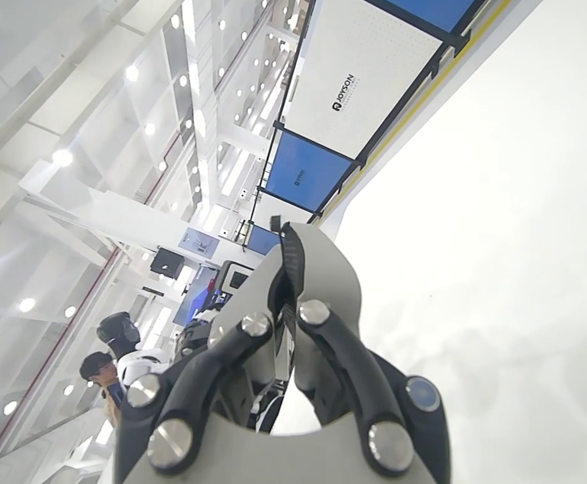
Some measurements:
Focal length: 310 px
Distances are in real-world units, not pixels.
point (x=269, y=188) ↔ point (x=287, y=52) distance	5.7 metres
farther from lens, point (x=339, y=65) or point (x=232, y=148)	point (x=232, y=148)
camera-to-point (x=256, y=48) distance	7.7 metres
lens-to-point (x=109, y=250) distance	7.0 metres
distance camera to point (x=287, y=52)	7.8 metres
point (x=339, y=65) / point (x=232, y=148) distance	5.8 metres
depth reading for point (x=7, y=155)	5.0 metres
